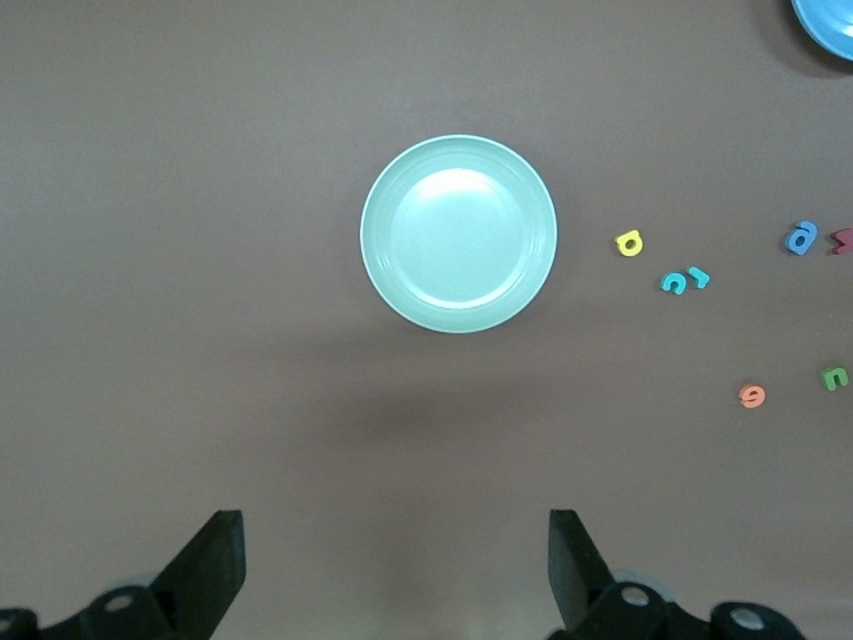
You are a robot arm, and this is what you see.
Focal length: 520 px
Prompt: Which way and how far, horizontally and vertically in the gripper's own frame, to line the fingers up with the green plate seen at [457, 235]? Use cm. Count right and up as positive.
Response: (3.8, 12.3)

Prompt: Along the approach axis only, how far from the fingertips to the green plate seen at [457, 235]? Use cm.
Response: 38.6

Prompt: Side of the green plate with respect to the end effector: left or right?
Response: right

